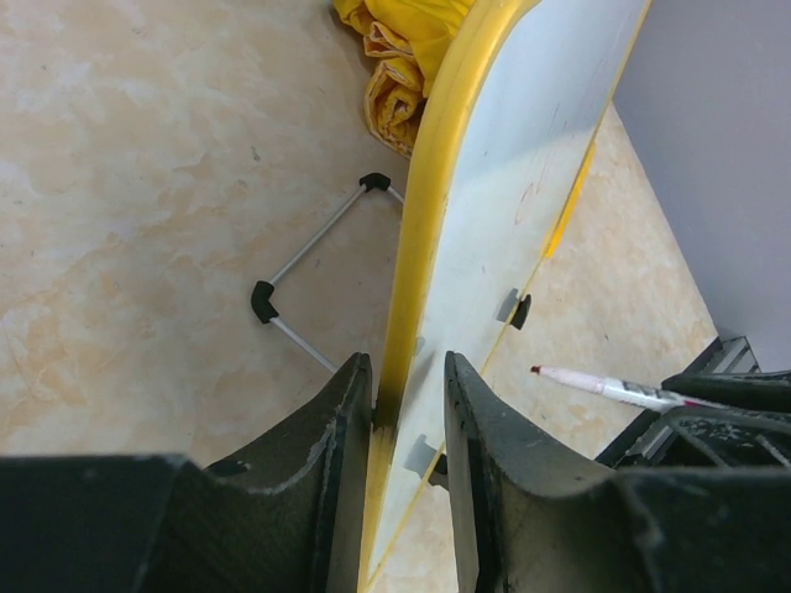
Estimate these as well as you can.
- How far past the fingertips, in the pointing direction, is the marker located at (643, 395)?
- 1.6 inches
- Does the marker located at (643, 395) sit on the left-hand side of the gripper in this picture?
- no
